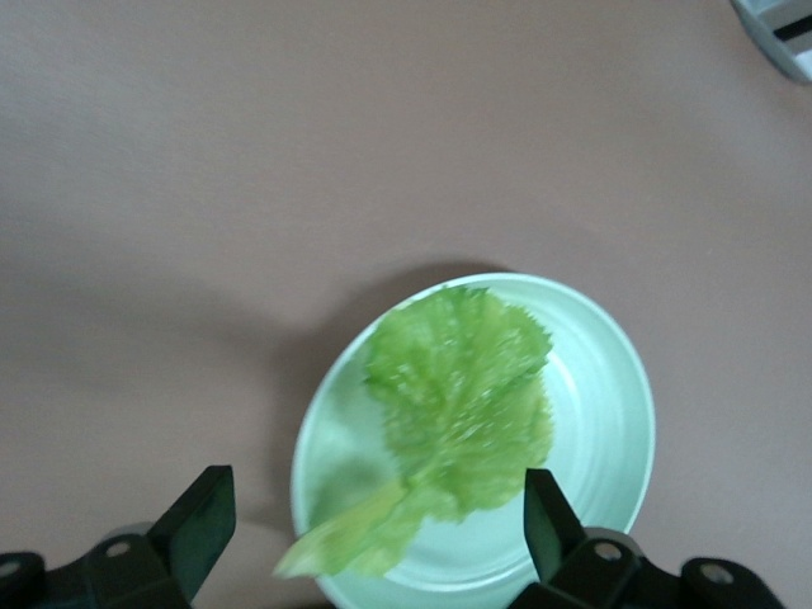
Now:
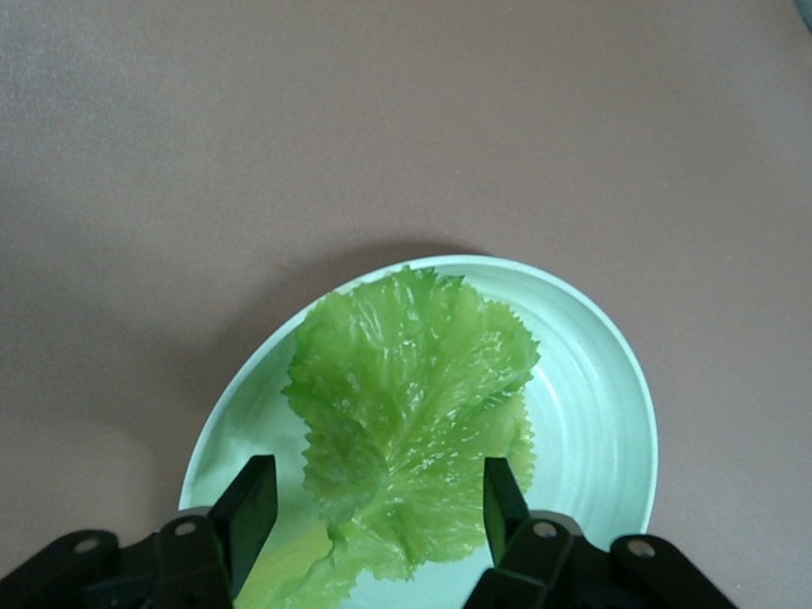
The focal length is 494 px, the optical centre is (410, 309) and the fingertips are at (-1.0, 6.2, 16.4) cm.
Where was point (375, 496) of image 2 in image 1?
[432, 458]
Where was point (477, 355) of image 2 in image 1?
[502, 348]
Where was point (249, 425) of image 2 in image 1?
[340, 408]
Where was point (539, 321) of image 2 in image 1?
[550, 317]
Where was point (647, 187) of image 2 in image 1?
[634, 202]
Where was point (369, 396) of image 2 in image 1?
[424, 383]
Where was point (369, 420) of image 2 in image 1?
[425, 401]
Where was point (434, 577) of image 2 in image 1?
[480, 522]
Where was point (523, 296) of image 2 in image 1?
[536, 298]
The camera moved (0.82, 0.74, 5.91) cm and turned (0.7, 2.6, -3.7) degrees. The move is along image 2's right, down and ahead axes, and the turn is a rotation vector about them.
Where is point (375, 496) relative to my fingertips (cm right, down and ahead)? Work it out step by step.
In image 1: (432, 458)
Lens distortion: small
With the camera's turn undone = (432, 458) rotated by (-0.7, -2.6, 3.7) degrees = (400, 465)
Shift in y = 465 - 496 = -31 px
Pixels from centre = 465 - 309 = 156 px
Depth = (focal length * move down - pixels from centre * move ahead) / shift = (494 * 0.74 - 156 * 5.91) / (-31) = (365.56 - 921.96) / (-31) = -556.4 / (-31) = 17.9 cm
Right of the camera = (x - centre x) * depth / focal length = (375 - 410) * 17.9 / 494 = -1.3 cm
Down from the camera = (y - centre y) * depth / focal length = (496 - 309) * 17.9 / 494 = 6.8 cm
From the fingertips = (right, down, depth) - fingertips = (-1.3, 6.8, 17.9) - (-1.0, 6.2, 16.4) = (-0.3, 0.6, 1.5) cm
Between the fingers? maybe
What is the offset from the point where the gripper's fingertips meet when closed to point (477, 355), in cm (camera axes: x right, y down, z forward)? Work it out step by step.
In image 1: (502, 348)
Lens distortion: small
With the camera's turn undone = (502, 348) rotated by (-0.7, -2.6, 3.7) degrees = (476, 359)
Shift in y = 359 - 355 = 4 px, too small to triangulate
Depth by eye ≈ 18.1 cm
Right of the camera = (x - centre x) * depth / focal length = (477 - 410) * 18.1 / 494 = 2.5 cm
Down from the camera = (y - centre y) * depth / focal length = (355 - 309) * 18.1 / 494 = 1.7 cm
From the fingertips = (right, down, depth) - fingertips = (2.5, 1.7, 18.1) - (-1.0, 6.2, 16.4) = (3.5, -4.5, 1.7) cm
Between the fingers? no
